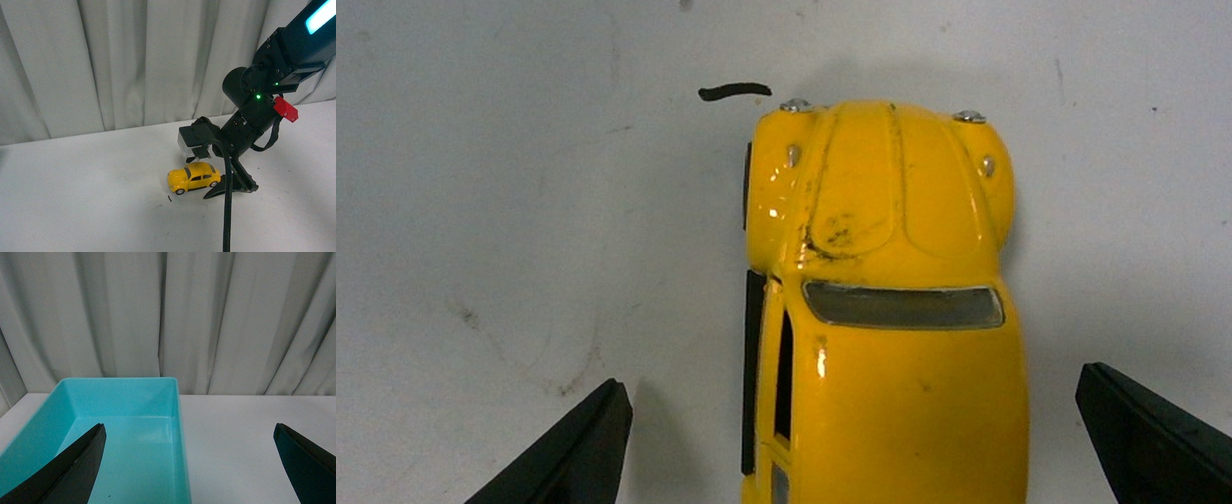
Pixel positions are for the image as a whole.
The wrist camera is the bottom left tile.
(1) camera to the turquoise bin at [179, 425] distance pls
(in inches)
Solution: Approximately 12.9 inches.
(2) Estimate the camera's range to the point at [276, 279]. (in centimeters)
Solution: 39.7 centimeters from the camera.
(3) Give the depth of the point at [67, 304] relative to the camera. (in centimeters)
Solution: 41.9 centimeters or so.
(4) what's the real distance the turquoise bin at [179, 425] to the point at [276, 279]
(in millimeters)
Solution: It's about 333 millimeters.
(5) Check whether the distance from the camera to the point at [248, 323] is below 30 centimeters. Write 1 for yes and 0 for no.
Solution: 0
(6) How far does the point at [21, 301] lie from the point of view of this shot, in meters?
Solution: Looks like 0.430 meters.
